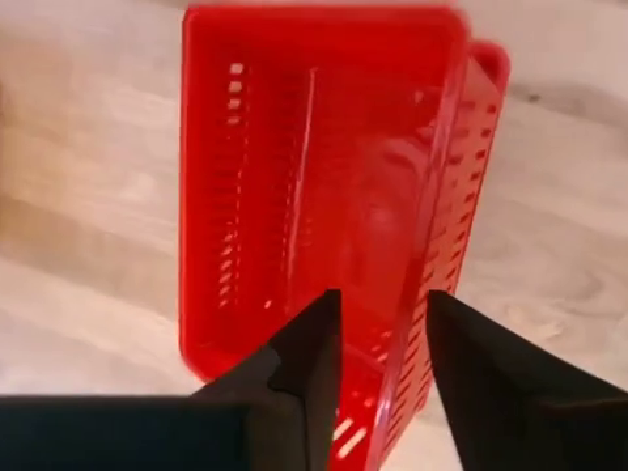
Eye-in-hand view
I want to know how far point (225, 148) is from the tilted red basket seen at (318, 183).
=> 2.2in
For my depth test, please say which of point (225, 148) and point (493, 247) is the farther object.
=> Point (493, 247)
How far back from the lens is the tilted red basket seen at (318, 183)?
=> 8.7in
Give me the range from the camera to point (35, 41).
=> 10.2in
